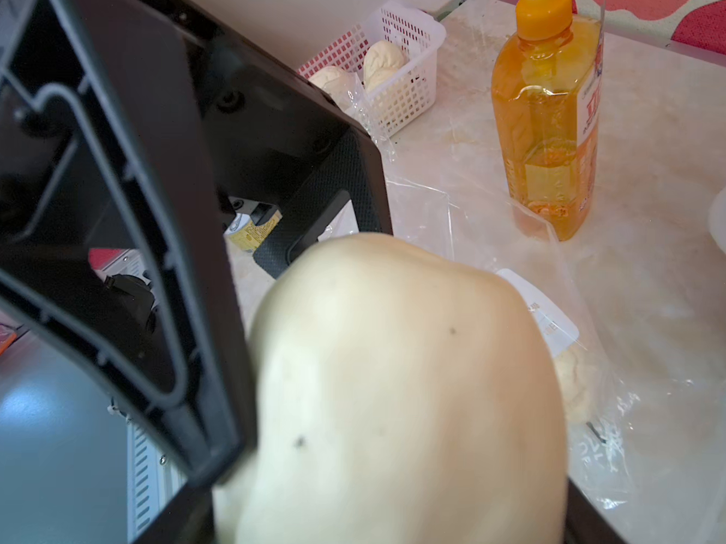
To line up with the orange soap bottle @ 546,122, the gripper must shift right.
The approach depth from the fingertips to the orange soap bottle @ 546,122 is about 8.6 inches.
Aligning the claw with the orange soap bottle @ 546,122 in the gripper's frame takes 5.0 inches to the right and 1.2 inches up.
